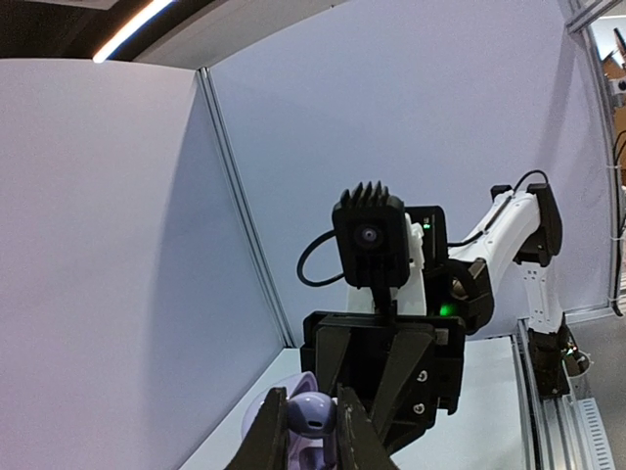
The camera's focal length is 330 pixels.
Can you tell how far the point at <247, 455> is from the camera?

59 mm from the camera.

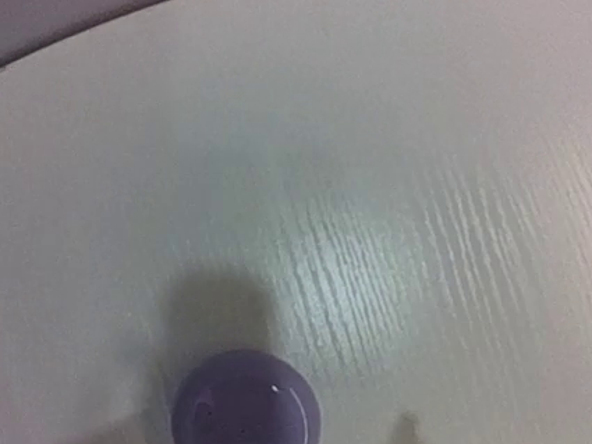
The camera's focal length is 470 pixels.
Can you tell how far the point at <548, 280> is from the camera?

168 mm from the camera.

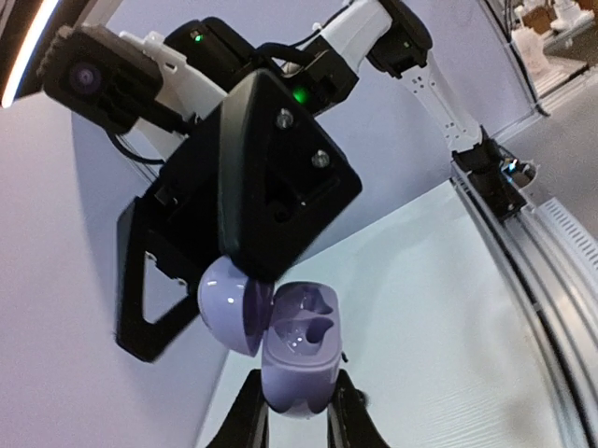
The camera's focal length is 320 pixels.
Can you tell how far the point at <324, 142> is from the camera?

124 mm from the camera.

